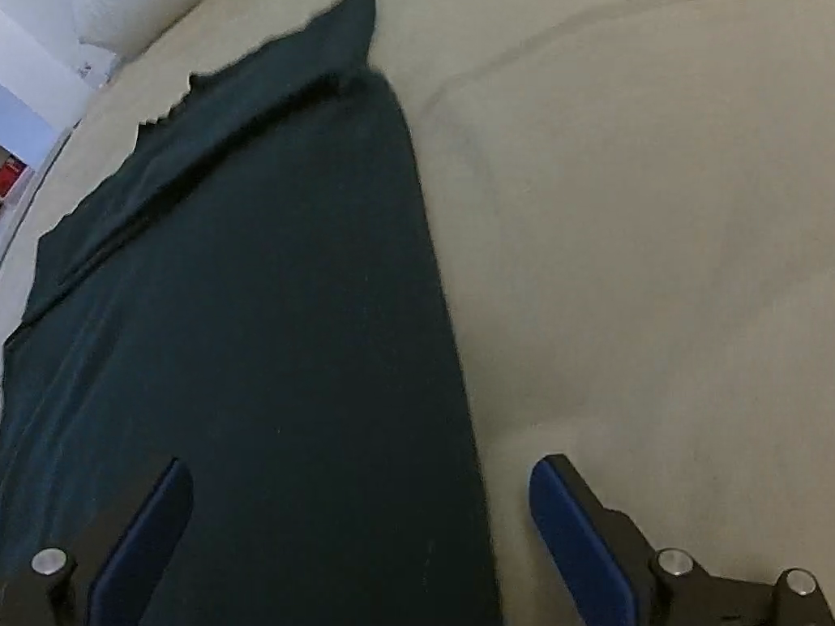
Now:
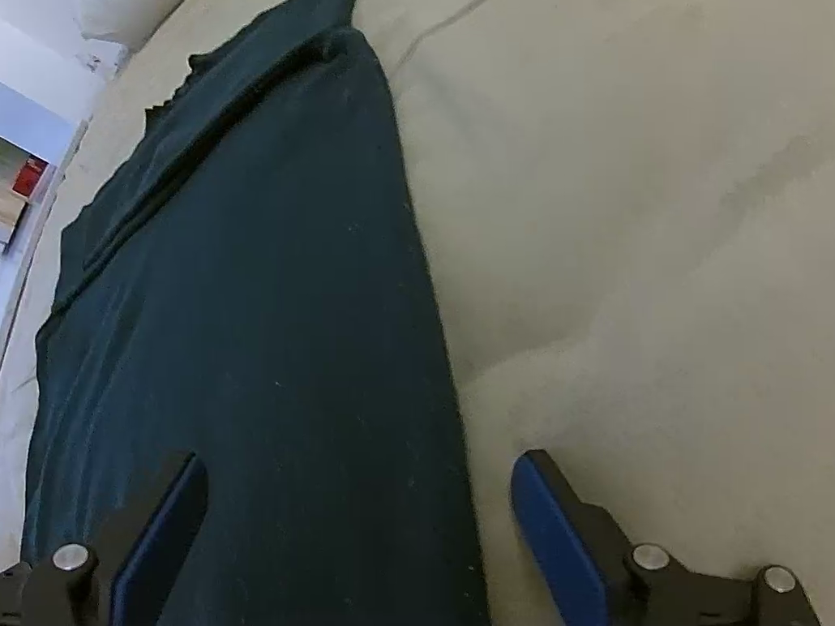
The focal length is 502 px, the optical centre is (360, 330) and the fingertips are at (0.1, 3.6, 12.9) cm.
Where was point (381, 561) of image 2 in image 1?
[390, 624]
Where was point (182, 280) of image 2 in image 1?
[170, 312]
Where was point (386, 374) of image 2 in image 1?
[399, 430]
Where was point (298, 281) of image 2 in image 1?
[303, 327]
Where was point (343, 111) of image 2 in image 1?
[358, 152]
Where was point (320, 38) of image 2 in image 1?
[336, 74]
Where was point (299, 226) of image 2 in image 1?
[306, 269]
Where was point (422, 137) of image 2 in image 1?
[445, 189]
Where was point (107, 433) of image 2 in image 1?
[76, 463]
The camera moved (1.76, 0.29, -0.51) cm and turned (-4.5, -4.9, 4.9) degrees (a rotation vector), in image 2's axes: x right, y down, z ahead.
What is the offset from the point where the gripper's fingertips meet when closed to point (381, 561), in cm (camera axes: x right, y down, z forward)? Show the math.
In image 1: (390, 624)
Lens distortion: noticeable, but triangulation still works here
Corrected for the turn = (390, 624) rotated by (4.5, 4.9, -4.9) degrees = (454, 571)
Disparity in x = 454 − 381 = 73 px
Pixels from centre = 454 − 360 = 94 px
Depth = (focal length × move right − pixels from centre × move ahead) ÷ disparity = (502 × 1.76 − 94 × (-0.51)) ÷ 73 = (883.52 − (-47.94)) ÷ 73 = 931.46 ÷ 73 = 12.8 cm
Right of the camera ≈ 0.6 cm
Down from the camera ≈ 6.4 cm
From the fingertips = (right, down, depth) − fingertips = (0.6, 6.4, 12.8) − (0.1, 3.6, 12.9) = (0.5, 2.8, -0.1) cm
Between the fingers? no
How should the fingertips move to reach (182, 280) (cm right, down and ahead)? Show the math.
In image 1: (170, 312)
Lens distortion: small
Corrected for the turn = (170, 312) rotated by (4.5, 4.9, -4.9) degrees = (214, 288)
Disparity in x = 214 − 182 = 32 px
Pixels from centre = 214 − 360 = -146 px
Depth = (focal length × move right − pixels from centre × move ahead) ÷ disparity = (502 × 1.76 − (-146) × (-0.51)) ÷ 32 = (883.52 − 74.46) ÷ 32 = 809.06 ÷ 32 = 25.3 cm
Right of the camera ≈ -9.4 cm
Down from the camera ≈ -2.6 cm
From the fingertips = (right, down, depth) − fingertips = (-9.4, -2.6, 25.3) − (0.1, 3.6, 12.9) = (-9.5, -6.2, 12.4) cm
Between the fingers? no
